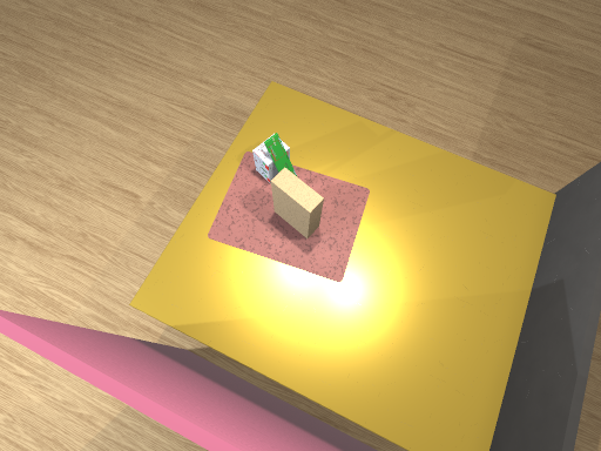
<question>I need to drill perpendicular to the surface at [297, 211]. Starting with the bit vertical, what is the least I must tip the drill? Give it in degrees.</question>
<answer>90</answer>
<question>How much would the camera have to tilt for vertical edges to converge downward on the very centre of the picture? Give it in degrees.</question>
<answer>21</answer>
